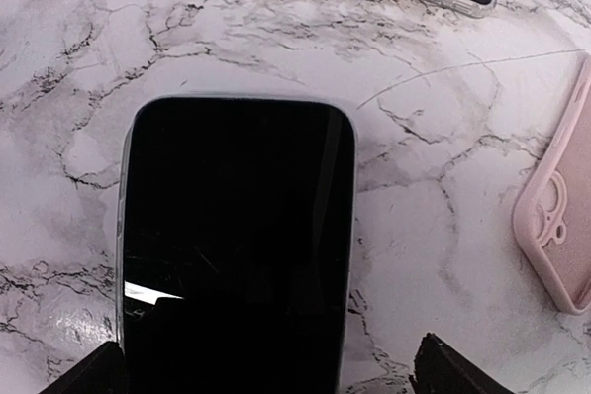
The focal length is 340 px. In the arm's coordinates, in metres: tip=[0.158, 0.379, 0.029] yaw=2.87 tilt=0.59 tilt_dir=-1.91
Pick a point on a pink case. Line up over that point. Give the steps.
Pink case: pixel (559, 245)
Going straight down, the gripper lands at: (271, 363)
Offset right in the picture ≈ 0.143 m
Offset up in the picture ≈ 0.028 m
Picture right, in the arm's axes = (cos(yaw), sin(yaw)) = (cos(2.87), sin(2.87)) = (-0.963, 0.268)
Picture up, in the arm's axes = (-sin(yaw), cos(yaw)) = (-0.268, -0.963)
Move = offset right × picture right + offset up × picture up = 0.143 × (-0.963, 0.268) + 0.028 × (-0.268, -0.963) = (-0.145, 0.011) m
Goal = tip + move = (0.158, 0.379) + (-0.145, 0.011) = (0.013, 0.390) m
Distance to move = √((-0.145)² + 0.011²) = 0.145 m
Lined up already (within 0.02 m)? 0.145 ≥ 0.02, so no
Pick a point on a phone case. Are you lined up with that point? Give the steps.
Phone case: pixel (122, 236)
Going straight down, the gripper lands at: (271, 363)
Offset right in the picture ≈ -0.045 m
Offset up in the picture ≈ 0.039 m
Picture right, in the arm's axes = (cos(yaw), sin(yaw)) = (cos(2.87), sin(2.87)) = (-0.963, 0.268)
Picture up, in the arm's axes = (-sin(yaw), cos(yaw)) = (-0.268, -0.963)
Move = offset right × picture right + offset up × picture up = -0.045 × (-0.963, 0.268) + 0.039 × (-0.268, -0.963) = (0.033, -0.050) m
Goal = tip + move = (0.158, 0.379) + (0.033, -0.050) = (0.191, 0.329) m
Distance to move = √(0.033² + (-0.050)²) = 0.060 m
Lined up (within 0.02 m)? 0.060 ≥ 0.02, so no
